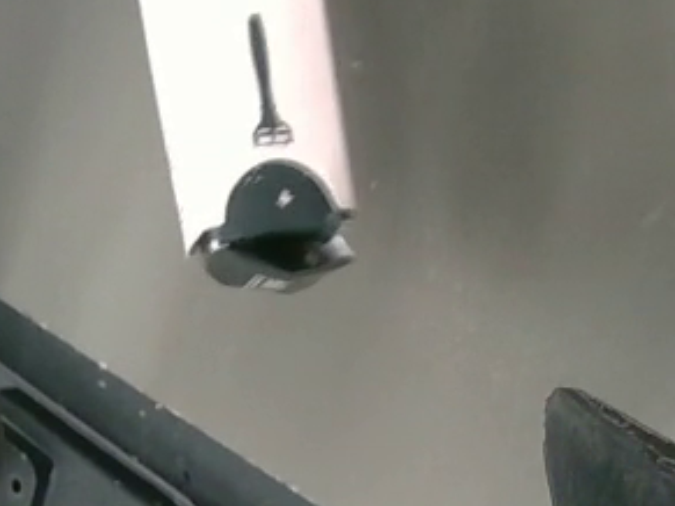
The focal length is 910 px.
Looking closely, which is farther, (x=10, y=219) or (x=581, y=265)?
(x=10, y=219)

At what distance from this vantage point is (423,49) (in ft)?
0.950

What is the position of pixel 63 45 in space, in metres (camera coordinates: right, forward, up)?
(-0.114, 0.377, 0.086)

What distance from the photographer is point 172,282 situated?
0.344m

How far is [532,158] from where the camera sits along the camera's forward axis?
271mm

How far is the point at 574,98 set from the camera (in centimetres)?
26.5

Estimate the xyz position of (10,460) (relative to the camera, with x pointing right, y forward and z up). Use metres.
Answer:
(-0.139, 0.377, -0.088)

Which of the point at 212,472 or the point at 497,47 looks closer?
the point at 497,47

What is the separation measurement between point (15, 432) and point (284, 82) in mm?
258

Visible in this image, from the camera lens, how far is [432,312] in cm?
28.7

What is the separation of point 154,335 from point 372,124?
12.1 cm

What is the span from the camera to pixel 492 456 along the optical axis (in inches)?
10.85

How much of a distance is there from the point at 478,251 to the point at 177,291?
0.122 metres

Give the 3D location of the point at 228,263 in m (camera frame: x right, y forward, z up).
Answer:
(-0.023, 0.192, -0.002)

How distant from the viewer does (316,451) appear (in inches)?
12.15

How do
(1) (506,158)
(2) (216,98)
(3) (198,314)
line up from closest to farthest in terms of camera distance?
(2) (216,98), (1) (506,158), (3) (198,314)

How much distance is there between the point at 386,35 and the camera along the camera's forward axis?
29.7 cm

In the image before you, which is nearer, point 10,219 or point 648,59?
point 648,59

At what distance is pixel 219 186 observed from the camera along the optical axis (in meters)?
0.189

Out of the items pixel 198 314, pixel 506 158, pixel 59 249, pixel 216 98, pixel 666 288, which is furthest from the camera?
pixel 59 249

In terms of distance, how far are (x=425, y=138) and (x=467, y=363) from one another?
0.071 meters

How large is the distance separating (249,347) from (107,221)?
0.279ft
